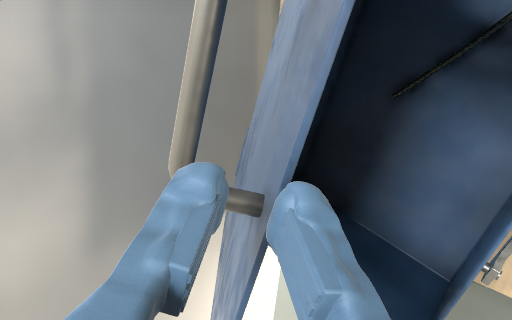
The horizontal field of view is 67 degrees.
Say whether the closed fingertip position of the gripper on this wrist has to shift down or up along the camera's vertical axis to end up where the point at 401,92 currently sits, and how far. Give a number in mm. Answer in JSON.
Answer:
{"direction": "up", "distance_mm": 77}

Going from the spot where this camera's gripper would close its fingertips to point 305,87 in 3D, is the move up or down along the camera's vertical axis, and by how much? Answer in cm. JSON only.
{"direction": "up", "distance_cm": 3.7}

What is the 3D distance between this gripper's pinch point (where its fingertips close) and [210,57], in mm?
50

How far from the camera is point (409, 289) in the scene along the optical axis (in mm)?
364

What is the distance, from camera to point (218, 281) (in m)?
0.291

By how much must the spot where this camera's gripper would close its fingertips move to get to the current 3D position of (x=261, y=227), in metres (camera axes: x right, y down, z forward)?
(0.005, 0.013, 0.029)

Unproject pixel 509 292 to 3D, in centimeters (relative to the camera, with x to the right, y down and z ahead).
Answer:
(23.4, 12.2, 35.9)

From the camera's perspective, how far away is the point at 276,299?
0.696 meters

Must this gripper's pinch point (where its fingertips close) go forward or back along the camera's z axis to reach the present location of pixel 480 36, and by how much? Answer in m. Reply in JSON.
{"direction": "forward", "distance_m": 0.195}

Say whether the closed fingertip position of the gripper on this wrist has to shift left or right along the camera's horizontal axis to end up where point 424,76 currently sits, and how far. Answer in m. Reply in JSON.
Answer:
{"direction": "right", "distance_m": 0.155}

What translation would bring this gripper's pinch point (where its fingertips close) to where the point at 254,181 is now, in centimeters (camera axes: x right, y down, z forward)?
(0.2, -0.2, 8.7)

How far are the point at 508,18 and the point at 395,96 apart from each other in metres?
0.106

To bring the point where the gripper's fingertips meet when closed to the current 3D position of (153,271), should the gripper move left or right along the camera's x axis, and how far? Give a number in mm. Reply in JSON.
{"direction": "left", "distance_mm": 19}

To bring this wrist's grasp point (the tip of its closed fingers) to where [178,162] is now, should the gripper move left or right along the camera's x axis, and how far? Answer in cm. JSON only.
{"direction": "left", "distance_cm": 2.7}

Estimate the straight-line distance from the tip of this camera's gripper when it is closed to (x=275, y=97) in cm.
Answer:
9.4

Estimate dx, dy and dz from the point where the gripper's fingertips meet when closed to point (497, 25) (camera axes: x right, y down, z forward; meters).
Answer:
(0.194, -0.120, 0.185)

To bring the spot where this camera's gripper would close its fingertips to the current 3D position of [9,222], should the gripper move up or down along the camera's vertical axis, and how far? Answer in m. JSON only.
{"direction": "down", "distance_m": 0.032}

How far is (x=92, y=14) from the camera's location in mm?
283
